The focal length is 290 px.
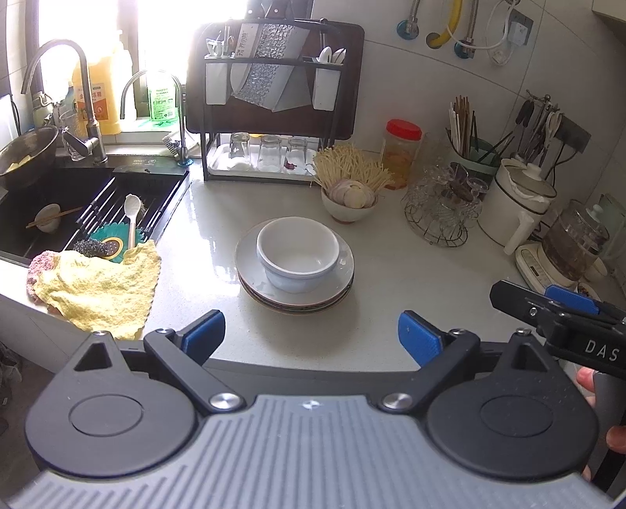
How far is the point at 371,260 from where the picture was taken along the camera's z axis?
0.541 meters

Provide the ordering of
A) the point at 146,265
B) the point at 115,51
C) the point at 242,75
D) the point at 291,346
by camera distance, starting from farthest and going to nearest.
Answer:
the point at 115,51 > the point at 242,75 > the point at 146,265 > the point at 291,346

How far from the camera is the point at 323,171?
57.1 cm

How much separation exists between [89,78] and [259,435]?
861mm

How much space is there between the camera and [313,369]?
37.7 cm

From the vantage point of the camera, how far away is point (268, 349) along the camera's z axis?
1.271 ft

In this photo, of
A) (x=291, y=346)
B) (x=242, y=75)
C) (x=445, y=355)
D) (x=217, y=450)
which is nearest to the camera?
(x=217, y=450)

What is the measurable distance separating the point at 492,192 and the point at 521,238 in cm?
14.4

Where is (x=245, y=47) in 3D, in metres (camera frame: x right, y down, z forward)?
(-0.127, -0.377, 0.454)

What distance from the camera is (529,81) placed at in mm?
569

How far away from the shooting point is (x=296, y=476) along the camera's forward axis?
0.126ft

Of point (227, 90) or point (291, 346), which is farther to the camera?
point (227, 90)

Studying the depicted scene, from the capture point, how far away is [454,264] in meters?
0.569

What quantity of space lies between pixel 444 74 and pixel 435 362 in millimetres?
776

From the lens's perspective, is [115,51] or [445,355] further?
[115,51]

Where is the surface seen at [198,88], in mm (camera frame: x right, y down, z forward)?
(-228, -317, 497)

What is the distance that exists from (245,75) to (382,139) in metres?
0.416

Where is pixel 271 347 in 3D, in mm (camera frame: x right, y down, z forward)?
(-57, 142, 390)

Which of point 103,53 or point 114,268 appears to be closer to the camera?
point 114,268

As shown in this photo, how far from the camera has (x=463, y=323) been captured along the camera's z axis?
463 mm

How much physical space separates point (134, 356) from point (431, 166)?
0.617m

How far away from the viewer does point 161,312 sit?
0.396 metres

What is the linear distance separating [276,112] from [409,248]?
1.361 feet
